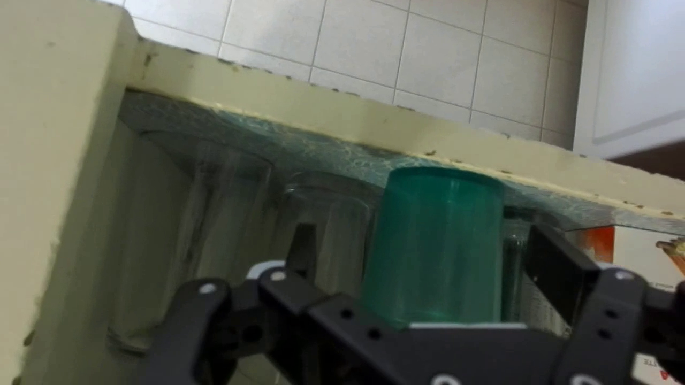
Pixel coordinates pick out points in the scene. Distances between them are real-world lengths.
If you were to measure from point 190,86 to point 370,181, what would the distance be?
133 mm

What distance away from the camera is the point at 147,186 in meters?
0.262

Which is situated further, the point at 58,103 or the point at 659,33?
the point at 659,33

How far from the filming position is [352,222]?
274mm

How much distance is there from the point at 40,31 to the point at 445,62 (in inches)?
18.83

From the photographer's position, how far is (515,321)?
26.7cm

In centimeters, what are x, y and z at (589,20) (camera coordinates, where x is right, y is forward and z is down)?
(32.6, 52.7, -23.4)

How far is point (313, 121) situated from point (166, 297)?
15.8 cm

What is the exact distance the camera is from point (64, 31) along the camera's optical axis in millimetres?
134

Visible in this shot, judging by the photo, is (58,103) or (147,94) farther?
(147,94)

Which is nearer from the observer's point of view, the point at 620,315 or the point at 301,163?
the point at 620,315

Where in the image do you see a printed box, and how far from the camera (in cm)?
[651,257], 25.5 cm

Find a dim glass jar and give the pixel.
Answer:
(514, 257)

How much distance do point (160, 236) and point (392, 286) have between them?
0.171 metres

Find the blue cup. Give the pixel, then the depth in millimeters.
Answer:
(440, 246), 194 millimeters

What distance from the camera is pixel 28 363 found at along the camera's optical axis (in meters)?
0.124

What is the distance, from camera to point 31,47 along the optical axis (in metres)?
0.131

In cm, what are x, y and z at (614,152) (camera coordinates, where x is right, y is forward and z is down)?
(29.5, 43.3, -4.6)

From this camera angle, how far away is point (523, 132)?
547 millimetres

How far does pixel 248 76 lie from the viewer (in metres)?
0.166
